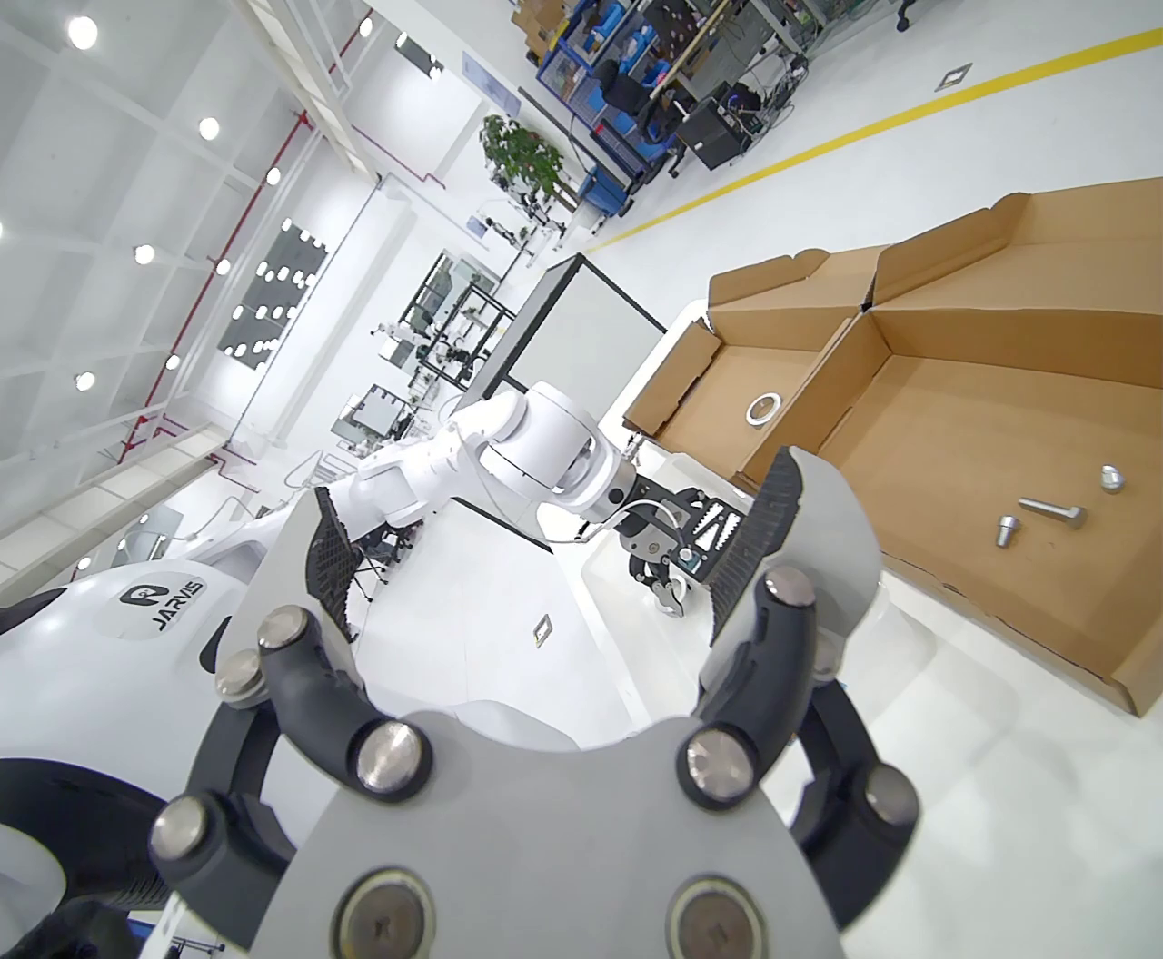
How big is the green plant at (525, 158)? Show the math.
True span ≈ 99.1 cm
Edge pixels: (481, 132), (558, 177)
Span in pixels = √((558 − 481)² + (177 − 132)²) = 89 px
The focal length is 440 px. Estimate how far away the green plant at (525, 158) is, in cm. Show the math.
Depth = focal length × true span / span in pixels = 440 × 99.1 / 89 = 489.9 cm
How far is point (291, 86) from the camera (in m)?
3.891
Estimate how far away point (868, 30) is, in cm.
250.0
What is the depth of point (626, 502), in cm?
41.5
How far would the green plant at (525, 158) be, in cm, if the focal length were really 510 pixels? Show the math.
Depth = focal length × true span / span in pixels = 510 × 99.1 / 89 = 567.9 cm
